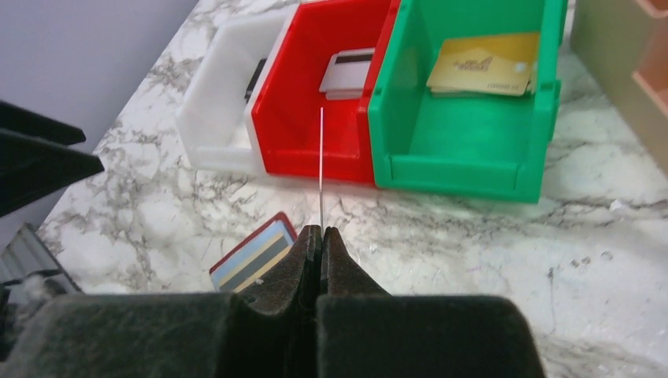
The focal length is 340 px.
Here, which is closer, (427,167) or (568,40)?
(427,167)

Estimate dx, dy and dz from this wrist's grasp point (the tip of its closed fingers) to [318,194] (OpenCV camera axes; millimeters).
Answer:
(-12, -16, 198)

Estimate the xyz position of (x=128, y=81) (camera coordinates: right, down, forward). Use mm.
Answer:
(-402, -212, 655)

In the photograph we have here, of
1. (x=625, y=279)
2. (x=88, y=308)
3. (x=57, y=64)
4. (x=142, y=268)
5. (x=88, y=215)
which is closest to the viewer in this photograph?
(x=88, y=308)

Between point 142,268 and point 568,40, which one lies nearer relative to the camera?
point 568,40

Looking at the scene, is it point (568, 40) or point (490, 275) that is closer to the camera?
point (490, 275)

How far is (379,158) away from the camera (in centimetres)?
27.1

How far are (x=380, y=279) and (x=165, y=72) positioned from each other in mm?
555

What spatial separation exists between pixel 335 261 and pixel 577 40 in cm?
30.6

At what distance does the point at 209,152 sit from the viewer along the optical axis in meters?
0.384

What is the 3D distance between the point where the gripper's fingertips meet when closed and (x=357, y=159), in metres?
0.144

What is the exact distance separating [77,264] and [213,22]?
0.456 meters

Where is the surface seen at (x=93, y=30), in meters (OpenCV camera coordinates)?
(-0.426, -0.283, 0.593)

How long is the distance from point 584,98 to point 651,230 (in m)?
0.113

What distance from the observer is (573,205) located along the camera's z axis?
243 millimetres

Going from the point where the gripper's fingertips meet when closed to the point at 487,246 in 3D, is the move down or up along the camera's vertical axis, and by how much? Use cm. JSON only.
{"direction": "down", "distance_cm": 2.3}

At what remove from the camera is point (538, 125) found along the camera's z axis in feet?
0.672

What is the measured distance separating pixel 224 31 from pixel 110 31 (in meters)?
0.351

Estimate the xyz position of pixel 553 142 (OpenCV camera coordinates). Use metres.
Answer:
(0.172, -0.038, 0.267)

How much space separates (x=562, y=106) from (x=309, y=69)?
9.59 inches

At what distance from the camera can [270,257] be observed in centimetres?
33.0

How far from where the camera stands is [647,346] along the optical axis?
0.197 m

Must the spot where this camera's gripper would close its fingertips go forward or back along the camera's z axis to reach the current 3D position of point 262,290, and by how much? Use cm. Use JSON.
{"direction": "back", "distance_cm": 7.0}

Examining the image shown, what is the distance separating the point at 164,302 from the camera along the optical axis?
0.109 ft

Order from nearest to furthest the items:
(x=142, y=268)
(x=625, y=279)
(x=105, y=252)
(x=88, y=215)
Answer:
(x=625, y=279), (x=142, y=268), (x=105, y=252), (x=88, y=215)

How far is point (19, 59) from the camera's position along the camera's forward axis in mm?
535

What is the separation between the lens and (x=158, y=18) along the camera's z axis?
665mm
